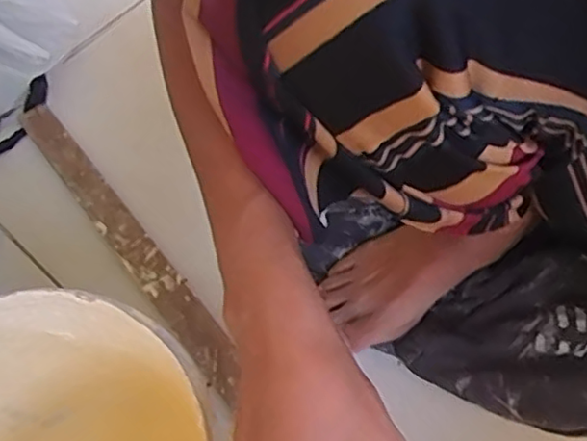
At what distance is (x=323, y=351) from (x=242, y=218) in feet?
0.23

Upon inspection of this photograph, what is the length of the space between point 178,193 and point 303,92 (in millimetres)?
454

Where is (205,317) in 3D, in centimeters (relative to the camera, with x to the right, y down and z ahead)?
(-7.6, 8.3, 54.1)

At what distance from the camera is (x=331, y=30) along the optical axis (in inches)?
7.45

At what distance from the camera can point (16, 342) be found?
0.39 metres

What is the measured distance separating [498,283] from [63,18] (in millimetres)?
537

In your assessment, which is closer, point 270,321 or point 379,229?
point 270,321

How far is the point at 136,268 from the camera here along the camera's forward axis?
566 millimetres

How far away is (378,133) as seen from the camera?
235mm

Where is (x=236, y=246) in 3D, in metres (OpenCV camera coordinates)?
(-0.026, 0.012, 0.285)

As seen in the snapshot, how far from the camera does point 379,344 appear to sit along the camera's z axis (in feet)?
1.71

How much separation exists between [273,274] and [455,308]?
0.29 metres

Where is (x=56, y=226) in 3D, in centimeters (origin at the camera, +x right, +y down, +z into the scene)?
(-25.1, 0.7, 65.6)

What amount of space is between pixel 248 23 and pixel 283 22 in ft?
0.04

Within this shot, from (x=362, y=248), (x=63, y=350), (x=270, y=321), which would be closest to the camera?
(x=270, y=321)

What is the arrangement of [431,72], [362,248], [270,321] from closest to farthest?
[431,72], [270,321], [362,248]

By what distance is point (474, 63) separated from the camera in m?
0.20

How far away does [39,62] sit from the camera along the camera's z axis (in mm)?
668

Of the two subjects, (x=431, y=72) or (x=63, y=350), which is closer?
(x=431, y=72)

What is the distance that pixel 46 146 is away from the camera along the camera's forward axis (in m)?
0.63

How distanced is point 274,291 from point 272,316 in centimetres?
1.1

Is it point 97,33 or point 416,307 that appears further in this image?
point 97,33

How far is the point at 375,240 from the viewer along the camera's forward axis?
1.823 ft
